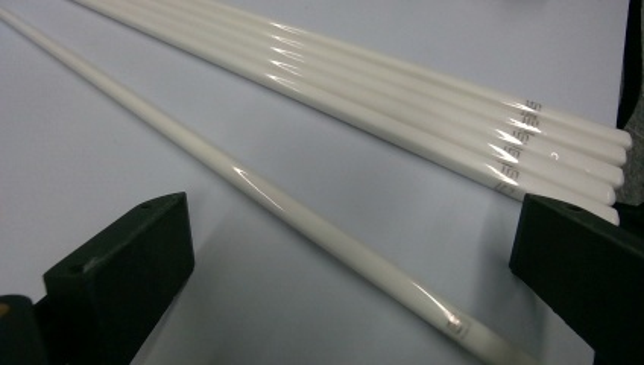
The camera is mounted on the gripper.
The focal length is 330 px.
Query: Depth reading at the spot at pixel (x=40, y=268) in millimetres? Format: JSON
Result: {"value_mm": 97}
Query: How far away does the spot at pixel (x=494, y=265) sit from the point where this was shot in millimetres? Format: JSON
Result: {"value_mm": 97}
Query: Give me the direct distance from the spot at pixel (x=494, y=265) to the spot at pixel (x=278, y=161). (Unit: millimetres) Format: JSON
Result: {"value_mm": 74}
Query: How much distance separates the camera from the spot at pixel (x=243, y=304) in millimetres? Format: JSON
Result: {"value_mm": 92}
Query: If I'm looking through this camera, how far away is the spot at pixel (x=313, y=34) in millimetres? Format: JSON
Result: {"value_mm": 134}
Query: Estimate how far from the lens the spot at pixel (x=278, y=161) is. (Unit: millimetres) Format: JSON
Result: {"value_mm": 112}
